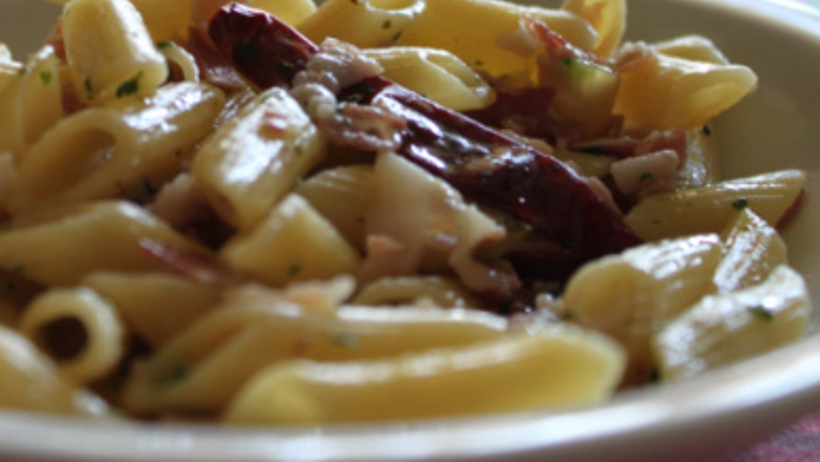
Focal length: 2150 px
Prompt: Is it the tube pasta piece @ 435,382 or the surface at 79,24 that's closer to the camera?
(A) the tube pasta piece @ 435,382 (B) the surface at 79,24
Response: A

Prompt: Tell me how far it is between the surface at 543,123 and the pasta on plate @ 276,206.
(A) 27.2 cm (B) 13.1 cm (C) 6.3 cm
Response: C

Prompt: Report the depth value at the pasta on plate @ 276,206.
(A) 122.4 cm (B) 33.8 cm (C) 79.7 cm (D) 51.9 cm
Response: B

